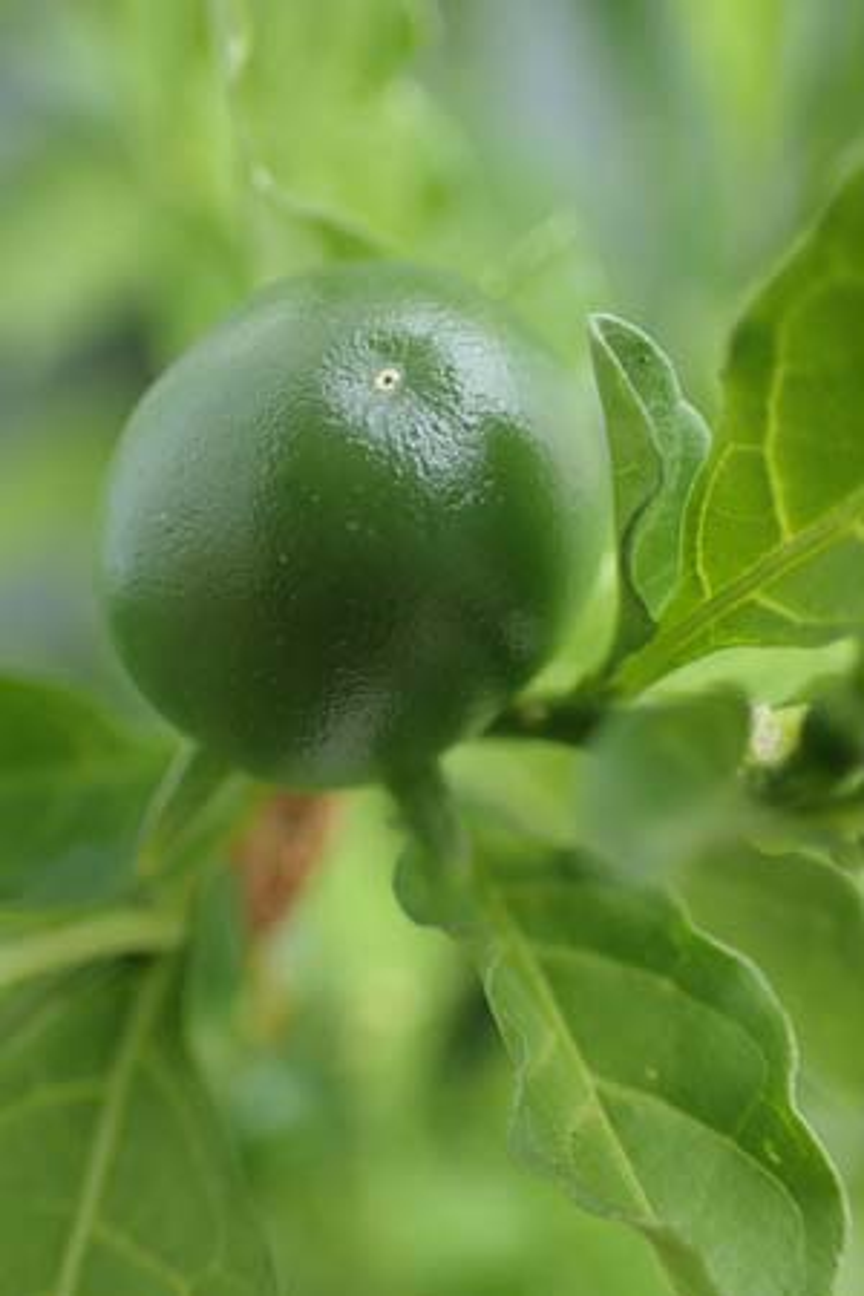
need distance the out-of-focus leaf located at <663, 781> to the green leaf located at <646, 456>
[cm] 1 centimeter
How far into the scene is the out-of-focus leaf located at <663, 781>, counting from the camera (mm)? 93 millimeters
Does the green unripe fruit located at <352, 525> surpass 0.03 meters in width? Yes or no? no
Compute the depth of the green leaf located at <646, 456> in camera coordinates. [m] 0.10 meters
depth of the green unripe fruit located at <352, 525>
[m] 0.10 meters
